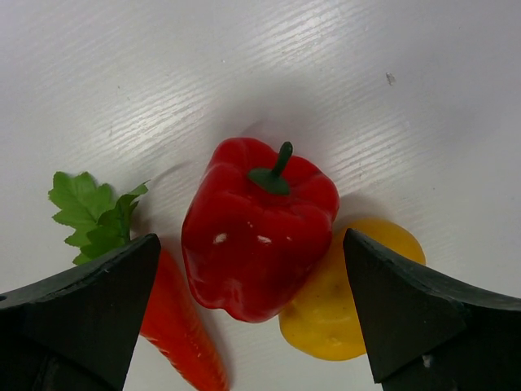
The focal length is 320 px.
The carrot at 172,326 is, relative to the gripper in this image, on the left.
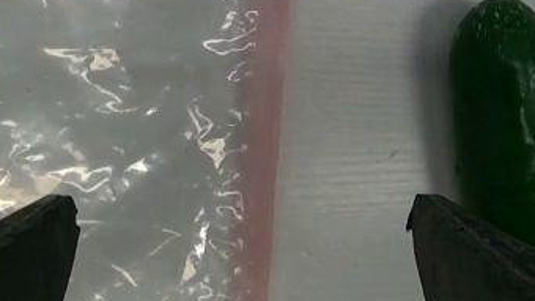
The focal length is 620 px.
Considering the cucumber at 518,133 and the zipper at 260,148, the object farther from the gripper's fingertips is the cucumber.
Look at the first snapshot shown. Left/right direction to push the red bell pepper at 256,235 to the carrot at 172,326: left.
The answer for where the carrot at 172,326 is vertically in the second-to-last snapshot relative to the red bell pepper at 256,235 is down.
